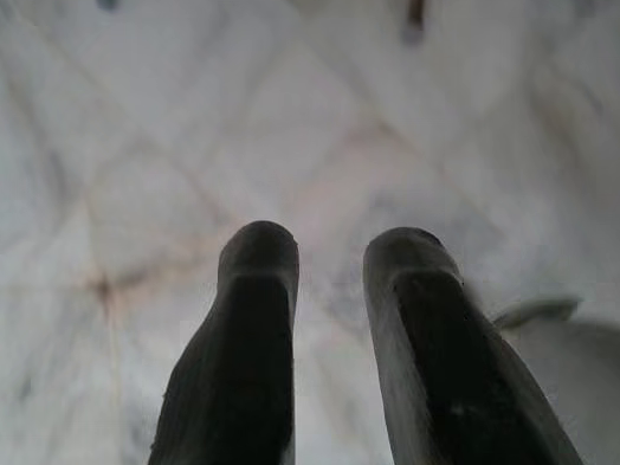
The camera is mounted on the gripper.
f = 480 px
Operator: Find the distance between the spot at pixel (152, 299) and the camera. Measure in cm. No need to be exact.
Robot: That's 69 centimetres.
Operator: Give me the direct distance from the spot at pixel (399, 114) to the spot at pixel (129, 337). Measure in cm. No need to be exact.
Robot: That's roughly 50 centimetres.
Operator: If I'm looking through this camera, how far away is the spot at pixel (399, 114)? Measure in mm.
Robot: Looks like 631 millimetres.
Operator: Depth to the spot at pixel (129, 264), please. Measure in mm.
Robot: Roughly 696 millimetres.
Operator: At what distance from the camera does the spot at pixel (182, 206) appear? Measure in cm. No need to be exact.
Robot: It's 68 centimetres away.
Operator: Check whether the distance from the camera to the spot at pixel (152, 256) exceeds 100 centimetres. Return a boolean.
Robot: false
